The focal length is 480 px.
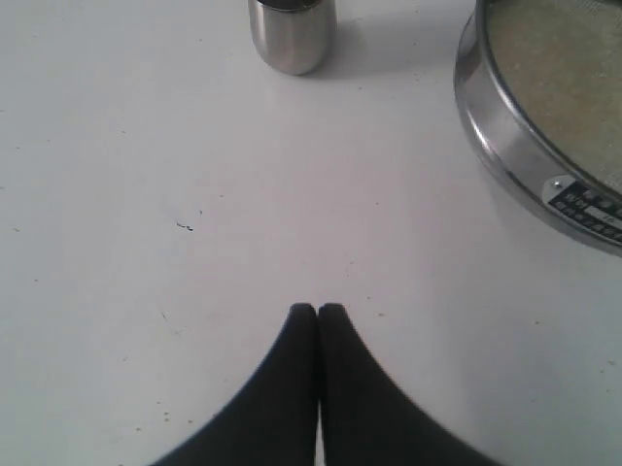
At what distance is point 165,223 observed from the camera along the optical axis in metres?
0.37

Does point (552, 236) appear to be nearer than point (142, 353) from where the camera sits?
No

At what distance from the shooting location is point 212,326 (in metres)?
0.33

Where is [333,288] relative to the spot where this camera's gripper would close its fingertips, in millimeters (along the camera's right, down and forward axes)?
(16, 23, 220)

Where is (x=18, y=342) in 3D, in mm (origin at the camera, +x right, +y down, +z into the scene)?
(-197, 89, 328)

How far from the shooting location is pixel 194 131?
408mm

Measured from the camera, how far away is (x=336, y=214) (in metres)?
0.37

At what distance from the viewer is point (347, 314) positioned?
13.03 inches

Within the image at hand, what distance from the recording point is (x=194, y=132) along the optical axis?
0.41 meters

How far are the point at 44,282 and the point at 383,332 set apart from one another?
244 mm

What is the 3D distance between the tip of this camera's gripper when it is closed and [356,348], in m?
0.03

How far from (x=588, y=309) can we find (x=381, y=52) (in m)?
0.27

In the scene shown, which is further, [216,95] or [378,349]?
[216,95]

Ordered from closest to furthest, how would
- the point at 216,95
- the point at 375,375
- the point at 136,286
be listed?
the point at 375,375 → the point at 136,286 → the point at 216,95

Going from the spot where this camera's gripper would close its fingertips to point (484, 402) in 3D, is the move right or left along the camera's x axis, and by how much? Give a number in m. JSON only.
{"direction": "right", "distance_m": 0.108}

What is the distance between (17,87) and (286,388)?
463 mm

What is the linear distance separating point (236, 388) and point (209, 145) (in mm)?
196

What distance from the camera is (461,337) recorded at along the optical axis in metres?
0.32

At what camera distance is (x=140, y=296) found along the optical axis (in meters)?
0.34

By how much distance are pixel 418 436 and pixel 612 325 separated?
0.32 meters

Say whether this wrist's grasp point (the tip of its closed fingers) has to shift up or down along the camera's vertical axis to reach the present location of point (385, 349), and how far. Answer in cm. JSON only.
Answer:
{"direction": "down", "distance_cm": 6.0}

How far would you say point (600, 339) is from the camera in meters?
0.32

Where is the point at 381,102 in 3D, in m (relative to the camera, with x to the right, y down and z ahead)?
(0.063, -0.095, 0.418)

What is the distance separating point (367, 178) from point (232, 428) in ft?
1.07

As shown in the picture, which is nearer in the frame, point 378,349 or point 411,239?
point 378,349

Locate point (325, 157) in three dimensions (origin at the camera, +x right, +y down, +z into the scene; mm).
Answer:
(13, -44, 393)

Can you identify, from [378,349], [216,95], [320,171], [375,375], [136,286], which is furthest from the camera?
[216,95]
